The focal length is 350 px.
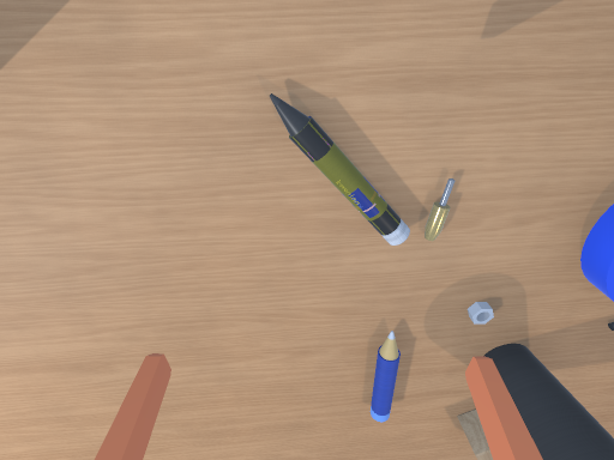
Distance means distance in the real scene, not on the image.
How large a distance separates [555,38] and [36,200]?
0.299 metres

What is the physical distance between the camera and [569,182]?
231 millimetres

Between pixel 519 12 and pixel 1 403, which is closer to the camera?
pixel 519 12

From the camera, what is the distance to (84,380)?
11.28 inches

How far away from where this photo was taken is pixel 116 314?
254mm

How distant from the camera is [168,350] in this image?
10.92 inches

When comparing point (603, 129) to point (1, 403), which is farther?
point (1, 403)

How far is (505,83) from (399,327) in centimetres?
18.8

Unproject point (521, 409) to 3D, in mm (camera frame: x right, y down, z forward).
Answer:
(160, 134, 265)

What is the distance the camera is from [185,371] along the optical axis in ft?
0.958

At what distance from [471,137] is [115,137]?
7.92 inches

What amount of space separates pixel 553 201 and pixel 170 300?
27.1 centimetres

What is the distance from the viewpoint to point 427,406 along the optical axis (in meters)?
0.349

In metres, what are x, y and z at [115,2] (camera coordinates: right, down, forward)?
(-0.087, -0.103, 0.161)

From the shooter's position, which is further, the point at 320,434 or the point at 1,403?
the point at 320,434

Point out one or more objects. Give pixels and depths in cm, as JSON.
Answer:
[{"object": "plug", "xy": [438, 213], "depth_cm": 22.3}, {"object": "nut", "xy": [480, 313], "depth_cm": 27.5}, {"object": "marker", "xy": [341, 173], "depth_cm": 19.6}, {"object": "cup", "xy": [549, 409], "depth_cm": 25.4}]

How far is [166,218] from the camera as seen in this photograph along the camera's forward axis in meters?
0.219

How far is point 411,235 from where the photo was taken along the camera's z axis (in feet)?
0.793
